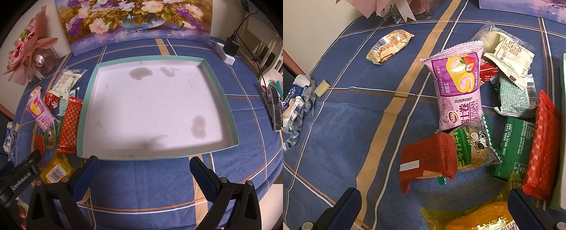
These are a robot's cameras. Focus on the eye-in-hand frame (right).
camera to the snacks at (x=463, y=103) distance pls
Answer in cm. Format: JSON
Answer:
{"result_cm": 18.2}
Determine whether the surface at (x=479, y=126) is located at a distance greater than 10 cm from the camera. Format: JSON
Answer:
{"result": true}
What is the depth value of the surface at (x=523, y=168)? Answer in cm. Format: JSON
Answer:
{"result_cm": 15.0}
Given the surface at (x=367, y=32) and the surface at (x=486, y=227), return the one closer to the camera. Format: JSON
Answer:
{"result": "surface at (x=486, y=227)"}
